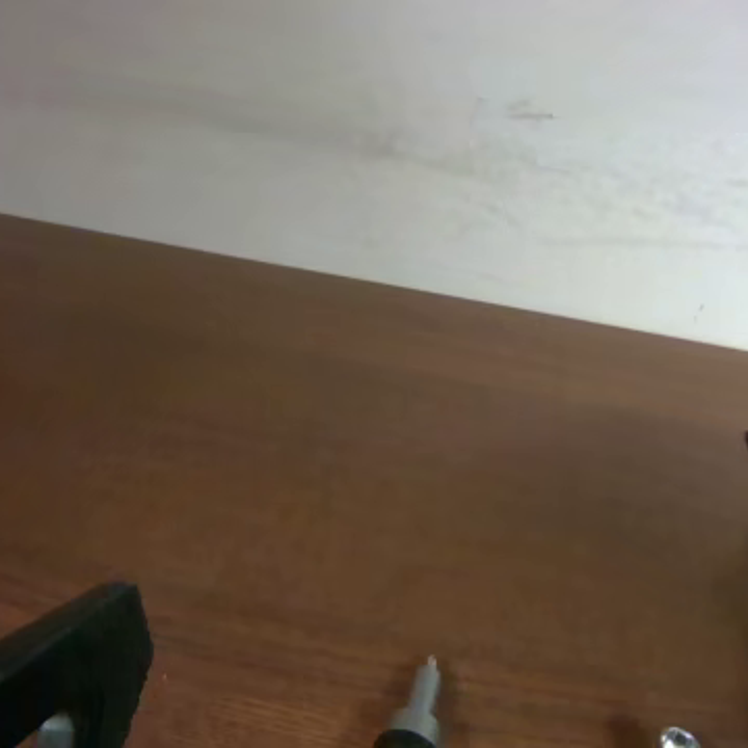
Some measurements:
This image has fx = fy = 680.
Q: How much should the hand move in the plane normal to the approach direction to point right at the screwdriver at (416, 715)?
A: Left by 1.9 cm, down by 14.7 cm
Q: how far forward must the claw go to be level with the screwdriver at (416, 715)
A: About 9.4 cm
